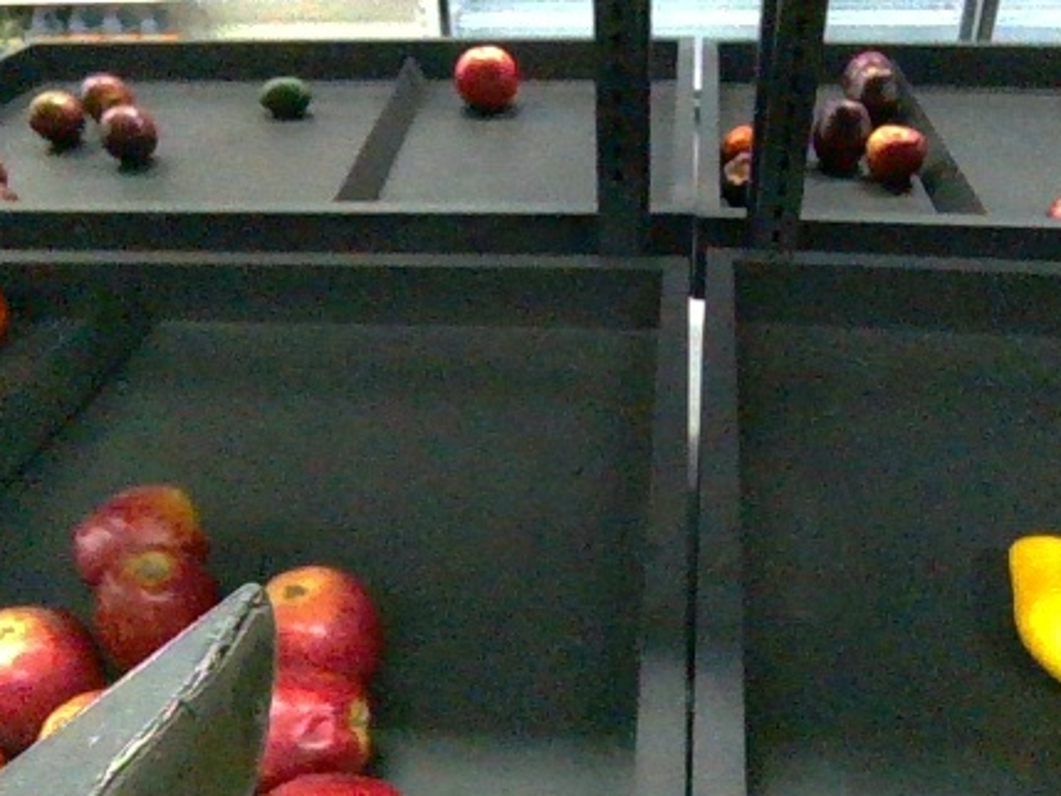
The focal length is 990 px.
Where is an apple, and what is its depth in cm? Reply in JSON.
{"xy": [485, 77], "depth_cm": 149.1}
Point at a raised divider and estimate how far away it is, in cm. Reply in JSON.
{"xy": [693, 547], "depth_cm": 66.4}
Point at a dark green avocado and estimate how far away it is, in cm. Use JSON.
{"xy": [288, 97], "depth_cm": 148.8}
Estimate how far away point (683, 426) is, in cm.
74.5
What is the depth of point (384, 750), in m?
0.556
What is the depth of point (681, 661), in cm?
55.1
